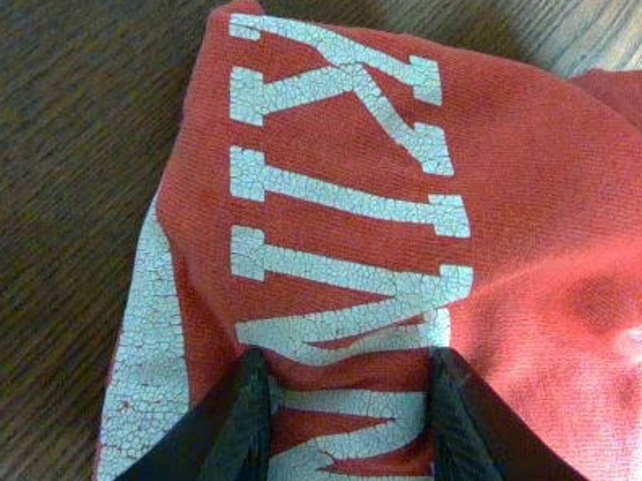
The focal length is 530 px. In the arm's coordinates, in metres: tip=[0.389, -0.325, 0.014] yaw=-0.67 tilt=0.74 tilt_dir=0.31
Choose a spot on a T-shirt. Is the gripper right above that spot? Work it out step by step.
T-shirt: pixel (425, 196)
Where the gripper would land: (347, 376)
Offset right in the picture ≈ 0.009 m
Offset up in the picture ≈ 0.032 m
Picture right, in the arm's axes = (cos(yaw), sin(yaw)) = (cos(-0.67), sin(-0.67)) = (0.784, -0.621)
Picture up, in the arm's axes = (-sin(yaw), cos(yaw)) = (0.621, 0.784)
Move = offset right × picture right + offset up × picture up = 0.009 × (0.784, -0.621) + 0.032 × (0.621, 0.784) = (0.027, 0.019) m
Target = tip + move = (0.389, -0.325) + (0.027, 0.019) = (0.416, -0.306) m
Length of the move = √(0.027² + 0.019²) = 0.033 m
Lined up (within 0.02 m)? 0.033 ≥ 0.02, so no
